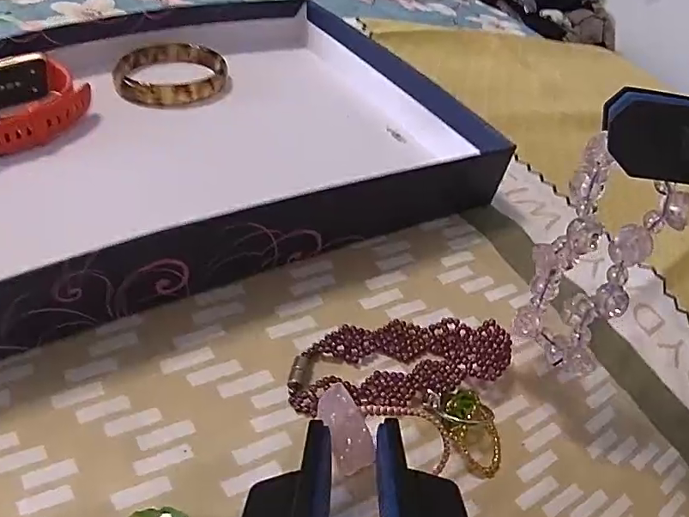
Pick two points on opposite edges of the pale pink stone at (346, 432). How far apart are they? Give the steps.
Physical size ≈ 2.3 cm
Opposite edges: (330, 388), (359, 469)
Apparent size = √((359 - 330)² + (469 - 388)²) = 86 px
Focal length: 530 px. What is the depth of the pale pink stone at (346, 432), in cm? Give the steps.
Depth = focal length · physical size / apparent size = 530 · 2.3 / 86 = 14.2 cm
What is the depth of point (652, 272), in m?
0.226
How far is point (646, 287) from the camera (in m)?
0.218
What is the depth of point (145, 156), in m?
0.205
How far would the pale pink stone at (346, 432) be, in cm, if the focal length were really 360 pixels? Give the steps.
Depth = focal length · physical size / apparent size = 360 · 2.3 / 86 = 9.6 cm
